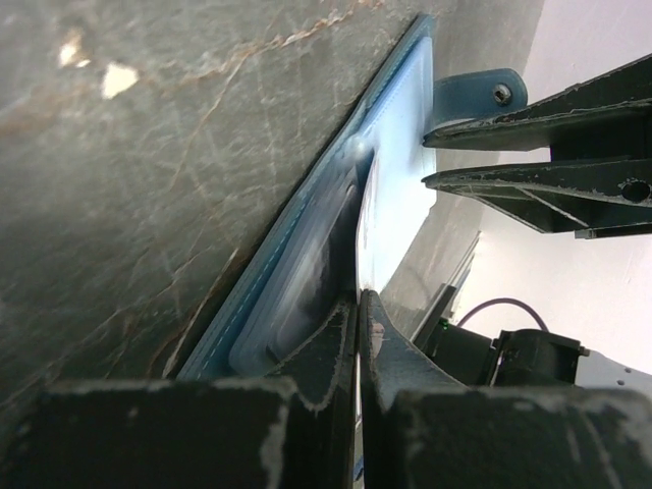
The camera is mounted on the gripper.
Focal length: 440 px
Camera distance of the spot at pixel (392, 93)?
In camera coordinates, the spot at pixel (392, 93) has a depth of 15.1cm.
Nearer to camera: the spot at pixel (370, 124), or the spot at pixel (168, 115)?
Of the spot at pixel (370, 124) and the spot at pixel (168, 115), the one in front from the camera's view is the spot at pixel (168, 115).
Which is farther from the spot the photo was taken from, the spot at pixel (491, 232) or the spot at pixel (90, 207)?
Between the spot at pixel (491, 232) and the spot at pixel (90, 207), the one lying at greater depth is the spot at pixel (491, 232).
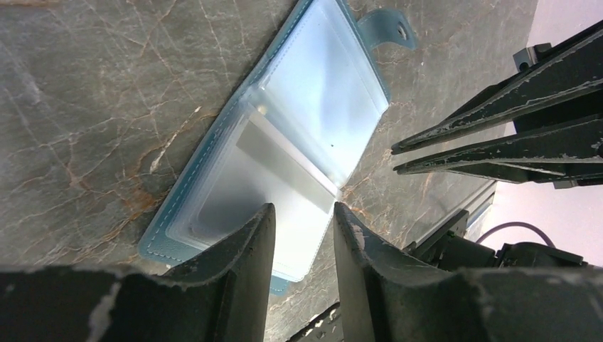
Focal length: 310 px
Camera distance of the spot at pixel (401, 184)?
In camera coordinates, the spot at pixel (401, 184) has a depth of 29.2cm.
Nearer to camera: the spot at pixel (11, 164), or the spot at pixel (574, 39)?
Of the spot at pixel (11, 164) and the spot at pixel (574, 39), the one in front from the camera's view is the spot at pixel (11, 164).
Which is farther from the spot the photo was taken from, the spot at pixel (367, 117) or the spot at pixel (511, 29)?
Between the spot at pixel (367, 117) and the spot at pixel (511, 29), the one lying at greater depth is the spot at pixel (511, 29).
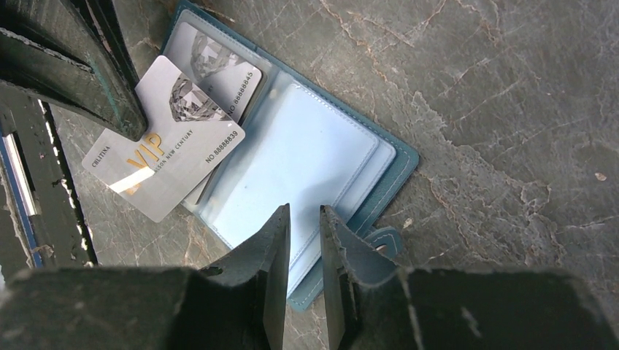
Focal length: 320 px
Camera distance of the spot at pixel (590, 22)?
In camera coordinates, the spot at pixel (590, 22) has a depth of 11.8cm.
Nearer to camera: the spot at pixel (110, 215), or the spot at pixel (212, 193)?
Of the spot at pixel (110, 215) and the spot at pixel (212, 193), the one in front from the camera's view is the spot at pixel (212, 193).
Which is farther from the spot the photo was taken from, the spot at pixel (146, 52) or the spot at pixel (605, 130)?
Between the spot at pixel (146, 52) and the spot at pixel (605, 130), the one lying at greater depth is the spot at pixel (146, 52).
